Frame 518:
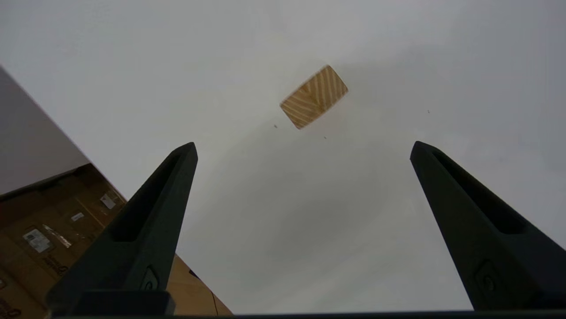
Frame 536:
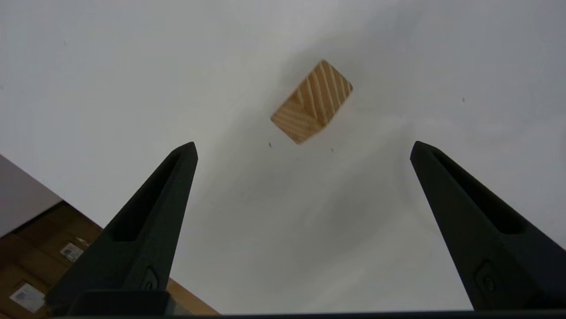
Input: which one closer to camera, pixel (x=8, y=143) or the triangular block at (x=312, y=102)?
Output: the triangular block at (x=312, y=102)
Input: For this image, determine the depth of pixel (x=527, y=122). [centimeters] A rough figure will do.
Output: 16 cm
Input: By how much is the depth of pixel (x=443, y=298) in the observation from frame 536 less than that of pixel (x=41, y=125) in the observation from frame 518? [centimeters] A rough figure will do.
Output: 25 cm
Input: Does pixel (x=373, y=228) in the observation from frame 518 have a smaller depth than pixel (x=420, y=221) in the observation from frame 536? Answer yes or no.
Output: no
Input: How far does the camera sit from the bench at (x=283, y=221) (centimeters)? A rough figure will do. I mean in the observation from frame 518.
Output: 25 cm
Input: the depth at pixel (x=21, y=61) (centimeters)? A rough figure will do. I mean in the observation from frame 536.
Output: 18 cm
